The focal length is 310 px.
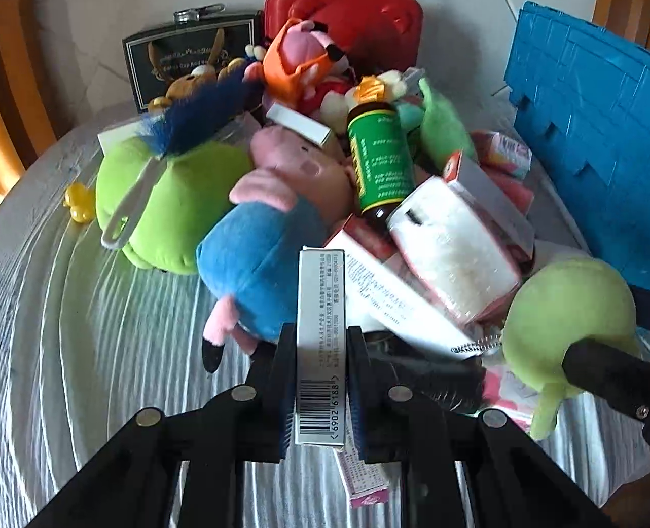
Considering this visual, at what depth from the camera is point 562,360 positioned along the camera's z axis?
0.305 feet

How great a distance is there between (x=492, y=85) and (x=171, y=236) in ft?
2.931

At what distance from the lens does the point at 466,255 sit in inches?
6.63

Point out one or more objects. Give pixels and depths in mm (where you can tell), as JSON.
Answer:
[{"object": "smooth cardboard box", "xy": [321, 318], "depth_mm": 116}, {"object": "blue crate", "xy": [624, 140]}, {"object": "white carton", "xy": [321, 348], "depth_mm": 111}]

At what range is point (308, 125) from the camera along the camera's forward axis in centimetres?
27.0

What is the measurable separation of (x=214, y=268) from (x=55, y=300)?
0.226 meters

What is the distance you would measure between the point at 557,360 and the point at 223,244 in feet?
0.682

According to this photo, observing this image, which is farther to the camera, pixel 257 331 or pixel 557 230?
pixel 557 230

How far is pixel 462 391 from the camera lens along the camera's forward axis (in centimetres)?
18.8

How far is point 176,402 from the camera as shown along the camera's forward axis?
0.216 meters

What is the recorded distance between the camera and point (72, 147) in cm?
45.4

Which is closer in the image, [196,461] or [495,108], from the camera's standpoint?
[196,461]

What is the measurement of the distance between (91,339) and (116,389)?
0.062m

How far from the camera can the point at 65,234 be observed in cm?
30.3

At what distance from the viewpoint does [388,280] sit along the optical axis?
194mm

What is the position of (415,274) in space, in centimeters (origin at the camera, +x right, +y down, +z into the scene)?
(5.6, 0.7, 18.9)

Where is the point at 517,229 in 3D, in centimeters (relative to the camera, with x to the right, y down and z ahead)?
(19.4, -3.3, 26.9)

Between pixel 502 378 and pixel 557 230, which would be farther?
pixel 557 230
